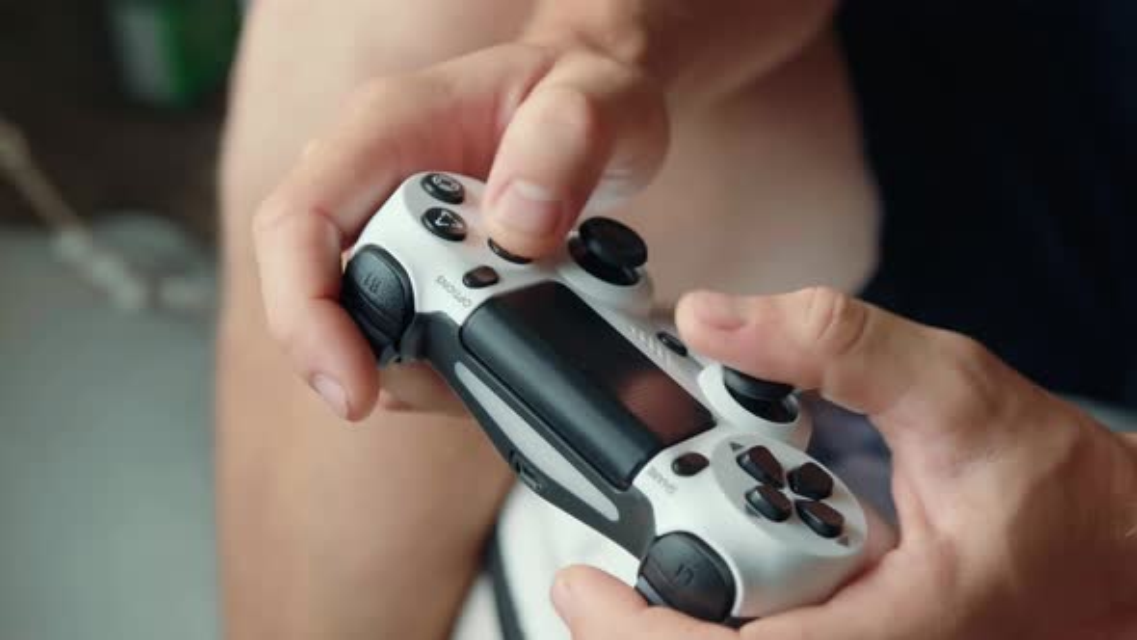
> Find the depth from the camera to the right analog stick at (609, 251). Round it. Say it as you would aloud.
forty-nine centimetres
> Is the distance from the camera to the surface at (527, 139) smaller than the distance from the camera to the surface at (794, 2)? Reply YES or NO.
YES
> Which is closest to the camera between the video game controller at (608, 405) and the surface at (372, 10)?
the video game controller at (608, 405)
